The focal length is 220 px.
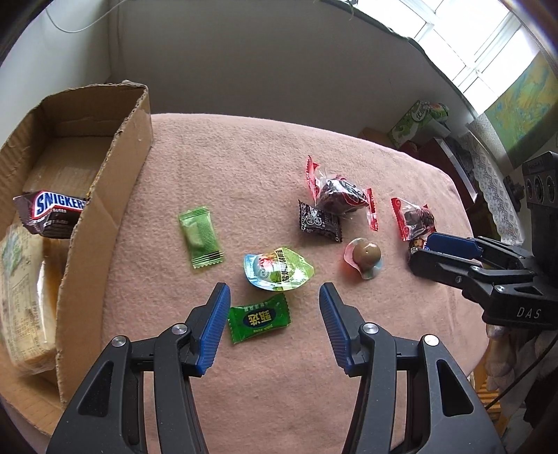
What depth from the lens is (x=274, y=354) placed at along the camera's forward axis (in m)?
0.14

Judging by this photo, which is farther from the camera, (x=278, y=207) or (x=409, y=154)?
(x=409, y=154)

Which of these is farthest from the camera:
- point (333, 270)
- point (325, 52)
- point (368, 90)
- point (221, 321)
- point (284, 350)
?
point (368, 90)

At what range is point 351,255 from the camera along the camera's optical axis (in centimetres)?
18.7

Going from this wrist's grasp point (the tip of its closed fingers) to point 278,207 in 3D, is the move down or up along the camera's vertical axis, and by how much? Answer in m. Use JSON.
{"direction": "up", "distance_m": 0.056}

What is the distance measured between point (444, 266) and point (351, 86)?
725mm

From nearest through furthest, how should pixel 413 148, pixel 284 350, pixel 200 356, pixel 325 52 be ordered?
pixel 200 356
pixel 284 350
pixel 325 52
pixel 413 148

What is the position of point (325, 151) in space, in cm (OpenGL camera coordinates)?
(6.0, 9.5, -23.6)

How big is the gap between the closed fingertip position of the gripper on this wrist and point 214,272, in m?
0.05

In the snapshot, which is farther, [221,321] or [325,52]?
[325,52]

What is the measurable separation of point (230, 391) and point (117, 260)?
0.12 m

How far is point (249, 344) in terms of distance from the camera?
135 millimetres

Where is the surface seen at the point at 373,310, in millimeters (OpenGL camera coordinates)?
(92, -73, -175)

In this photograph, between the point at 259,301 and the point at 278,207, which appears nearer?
the point at 259,301

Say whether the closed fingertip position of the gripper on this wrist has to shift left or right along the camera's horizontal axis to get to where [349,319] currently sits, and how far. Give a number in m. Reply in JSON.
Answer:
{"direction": "right", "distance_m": 0.032}

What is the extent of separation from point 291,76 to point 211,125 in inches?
20.09

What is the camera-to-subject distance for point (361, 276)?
0.600 ft

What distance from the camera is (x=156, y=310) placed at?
12.4 centimetres

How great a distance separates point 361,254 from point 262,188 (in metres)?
0.11

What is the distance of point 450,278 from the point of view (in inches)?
3.73

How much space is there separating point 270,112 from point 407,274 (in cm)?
67.6

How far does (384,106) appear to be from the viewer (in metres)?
0.66

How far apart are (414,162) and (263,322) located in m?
0.36

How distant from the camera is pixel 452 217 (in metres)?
0.30

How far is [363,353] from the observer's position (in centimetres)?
6.6

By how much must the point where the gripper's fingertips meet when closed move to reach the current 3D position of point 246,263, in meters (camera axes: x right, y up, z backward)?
(-0.019, 0.013, -0.013)

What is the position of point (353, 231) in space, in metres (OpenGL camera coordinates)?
(0.078, 0.001, -0.202)
